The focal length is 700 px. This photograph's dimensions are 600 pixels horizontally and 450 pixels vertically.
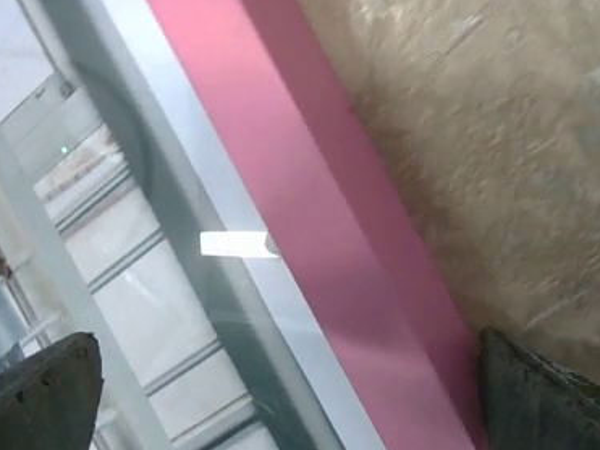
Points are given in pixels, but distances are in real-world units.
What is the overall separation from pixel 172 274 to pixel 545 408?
10.2cm

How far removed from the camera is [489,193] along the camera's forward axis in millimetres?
141

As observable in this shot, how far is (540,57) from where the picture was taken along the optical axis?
5.03 inches

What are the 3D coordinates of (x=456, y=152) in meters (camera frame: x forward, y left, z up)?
(0.141, -0.031, 0.014)

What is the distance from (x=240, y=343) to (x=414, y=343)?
0.175 ft

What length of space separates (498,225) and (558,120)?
24 mm

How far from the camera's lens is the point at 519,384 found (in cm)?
11.9

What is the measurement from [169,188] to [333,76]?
50 millimetres

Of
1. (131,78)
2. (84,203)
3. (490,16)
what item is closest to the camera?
(490,16)

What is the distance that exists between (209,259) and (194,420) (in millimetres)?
51

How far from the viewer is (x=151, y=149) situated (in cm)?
16.9

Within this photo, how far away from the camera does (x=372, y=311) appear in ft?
0.47

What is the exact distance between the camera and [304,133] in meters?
0.14

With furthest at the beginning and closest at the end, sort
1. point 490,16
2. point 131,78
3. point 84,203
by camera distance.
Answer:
point 84,203 > point 131,78 > point 490,16

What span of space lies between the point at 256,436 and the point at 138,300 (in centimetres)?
4.8

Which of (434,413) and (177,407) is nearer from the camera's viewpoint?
(434,413)

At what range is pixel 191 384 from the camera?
190mm

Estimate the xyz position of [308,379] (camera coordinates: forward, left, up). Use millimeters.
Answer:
(169, -2, -37)

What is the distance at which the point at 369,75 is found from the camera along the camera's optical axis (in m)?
0.15

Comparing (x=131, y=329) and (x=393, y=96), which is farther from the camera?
(x=131, y=329)

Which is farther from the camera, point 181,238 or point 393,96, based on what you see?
point 181,238

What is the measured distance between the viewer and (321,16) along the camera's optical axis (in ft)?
0.48

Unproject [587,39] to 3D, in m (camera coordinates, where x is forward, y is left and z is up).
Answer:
(0.123, -0.050, 0.032)
